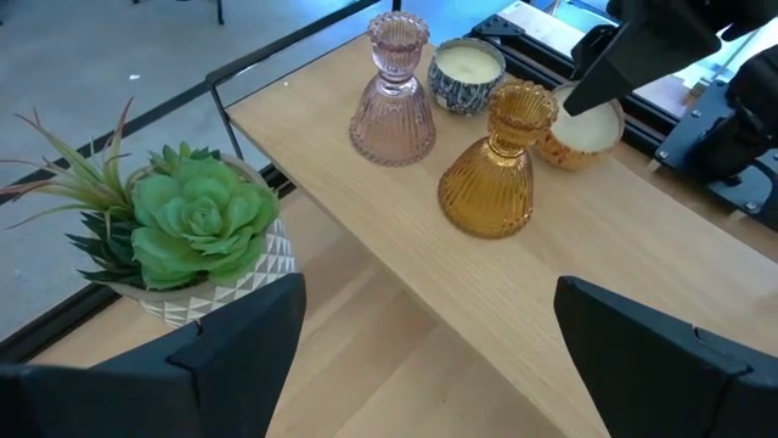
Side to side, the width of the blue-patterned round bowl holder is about 6cm.
